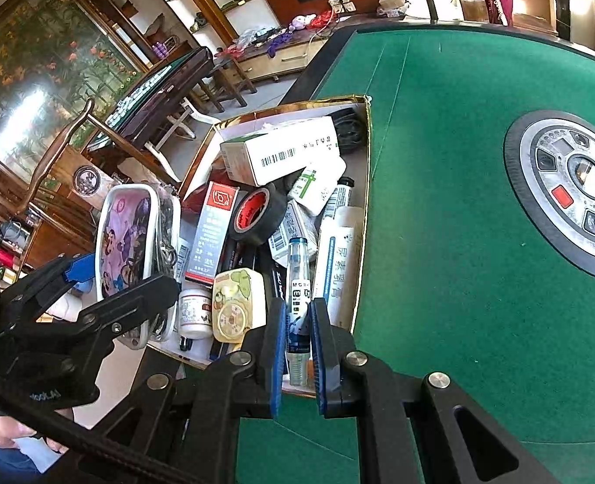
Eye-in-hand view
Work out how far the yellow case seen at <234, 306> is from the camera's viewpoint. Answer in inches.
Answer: I'd say 8.1 inches.
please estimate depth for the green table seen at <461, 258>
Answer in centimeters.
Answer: 18.7 centimeters from the camera.
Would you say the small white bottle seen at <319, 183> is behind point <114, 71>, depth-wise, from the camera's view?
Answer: no
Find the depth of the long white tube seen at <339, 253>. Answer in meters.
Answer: 0.205 meters.
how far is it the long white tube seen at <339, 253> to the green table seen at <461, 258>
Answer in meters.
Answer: Estimated: 0.101 meters.
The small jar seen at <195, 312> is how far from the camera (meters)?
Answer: Close to 0.224 meters.
